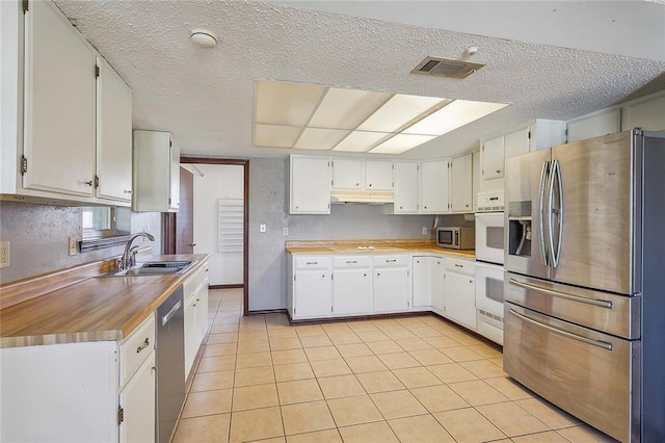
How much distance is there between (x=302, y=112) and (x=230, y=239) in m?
3.81

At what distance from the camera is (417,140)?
3.52 m

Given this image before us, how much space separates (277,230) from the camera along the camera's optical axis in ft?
14.9

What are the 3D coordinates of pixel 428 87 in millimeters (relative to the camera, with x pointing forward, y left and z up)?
(2100, -614, 853)

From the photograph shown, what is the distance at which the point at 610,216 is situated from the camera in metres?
1.89

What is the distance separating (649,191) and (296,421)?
2.48m

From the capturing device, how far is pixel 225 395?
2.38m

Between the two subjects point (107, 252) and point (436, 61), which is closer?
point (436, 61)

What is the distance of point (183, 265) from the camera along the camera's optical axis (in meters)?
2.86

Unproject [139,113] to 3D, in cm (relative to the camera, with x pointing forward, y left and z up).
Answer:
(262, 154, 86)

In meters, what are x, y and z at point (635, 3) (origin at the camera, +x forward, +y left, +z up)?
(1.69, -1.56, 1.12)

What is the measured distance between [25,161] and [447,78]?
6.76ft

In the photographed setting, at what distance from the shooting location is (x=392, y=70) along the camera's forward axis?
1.86m

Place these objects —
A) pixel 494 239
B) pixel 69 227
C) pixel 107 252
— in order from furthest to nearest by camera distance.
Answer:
pixel 494 239, pixel 107 252, pixel 69 227

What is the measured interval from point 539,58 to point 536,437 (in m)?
2.15

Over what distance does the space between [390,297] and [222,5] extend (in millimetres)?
3607

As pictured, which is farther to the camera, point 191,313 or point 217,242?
point 217,242

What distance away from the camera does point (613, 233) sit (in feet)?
6.15

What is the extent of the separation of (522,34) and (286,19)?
1115mm

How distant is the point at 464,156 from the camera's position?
13.8 ft

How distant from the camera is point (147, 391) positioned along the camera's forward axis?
1.47 meters

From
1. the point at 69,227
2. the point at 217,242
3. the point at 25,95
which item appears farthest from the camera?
the point at 217,242

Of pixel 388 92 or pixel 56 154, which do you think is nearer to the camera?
pixel 56 154
